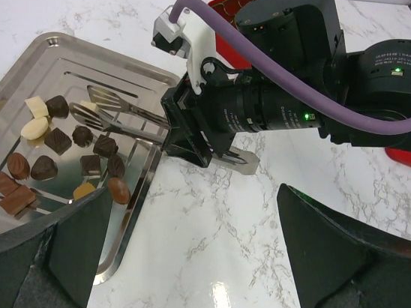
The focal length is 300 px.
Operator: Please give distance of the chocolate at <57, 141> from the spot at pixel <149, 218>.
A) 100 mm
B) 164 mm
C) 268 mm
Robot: B) 164 mm
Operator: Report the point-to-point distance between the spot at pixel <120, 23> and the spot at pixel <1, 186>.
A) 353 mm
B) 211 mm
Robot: A) 353 mm
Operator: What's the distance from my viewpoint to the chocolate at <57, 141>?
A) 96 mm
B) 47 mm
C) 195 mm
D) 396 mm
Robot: D) 396 mm
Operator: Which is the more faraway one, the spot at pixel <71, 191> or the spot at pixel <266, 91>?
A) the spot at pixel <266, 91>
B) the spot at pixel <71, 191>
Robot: B) the spot at pixel <71, 191>
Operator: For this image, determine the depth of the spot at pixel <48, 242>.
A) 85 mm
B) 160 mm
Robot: A) 85 mm
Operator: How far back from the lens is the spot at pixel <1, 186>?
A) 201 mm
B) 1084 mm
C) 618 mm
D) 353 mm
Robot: D) 353 mm
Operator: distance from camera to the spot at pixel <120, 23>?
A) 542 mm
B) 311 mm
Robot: A) 542 mm
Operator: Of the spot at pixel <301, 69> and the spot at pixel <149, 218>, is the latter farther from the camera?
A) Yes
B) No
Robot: A) Yes
